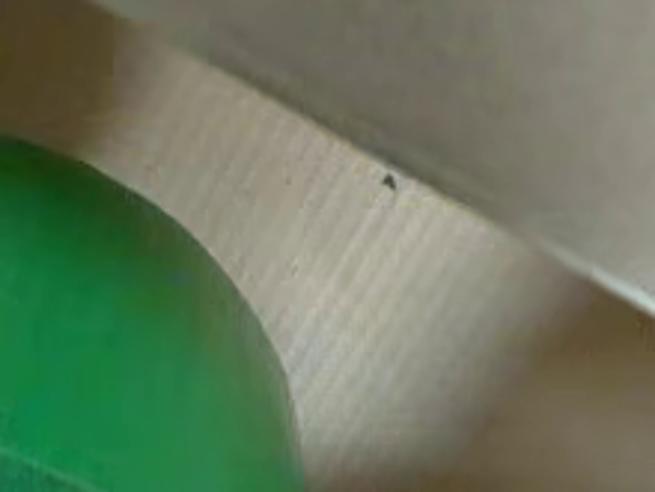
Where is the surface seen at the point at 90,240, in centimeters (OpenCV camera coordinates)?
(-2.2, -0.1, 9.0)

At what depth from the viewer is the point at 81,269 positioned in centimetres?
8.5

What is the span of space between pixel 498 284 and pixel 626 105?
0.345 feet

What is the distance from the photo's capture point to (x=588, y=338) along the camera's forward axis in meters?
0.18

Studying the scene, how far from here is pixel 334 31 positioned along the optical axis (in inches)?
2.96

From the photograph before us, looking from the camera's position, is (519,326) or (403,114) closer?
(403,114)

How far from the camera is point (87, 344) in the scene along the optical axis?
0.254 ft

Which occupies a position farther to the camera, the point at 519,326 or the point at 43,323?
the point at 519,326

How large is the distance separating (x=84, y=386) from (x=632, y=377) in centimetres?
13.6

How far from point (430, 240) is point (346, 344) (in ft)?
0.08

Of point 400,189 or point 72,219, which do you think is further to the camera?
point 400,189

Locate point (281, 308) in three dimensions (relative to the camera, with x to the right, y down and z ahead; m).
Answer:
(-0.009, 0.012, 0.183)

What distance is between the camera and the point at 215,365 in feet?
0.30

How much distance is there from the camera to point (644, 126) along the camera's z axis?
0.08 metres

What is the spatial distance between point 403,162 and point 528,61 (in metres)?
0.01

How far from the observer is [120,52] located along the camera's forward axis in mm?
172

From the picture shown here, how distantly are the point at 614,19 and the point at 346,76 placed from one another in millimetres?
22

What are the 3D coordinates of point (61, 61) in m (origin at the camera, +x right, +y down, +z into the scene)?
(-0.048, -0.033, 0.172)

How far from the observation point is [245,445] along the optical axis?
0.278 feet

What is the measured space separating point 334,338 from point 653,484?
0.228 feet

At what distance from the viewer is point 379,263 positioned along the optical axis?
0.18 metres
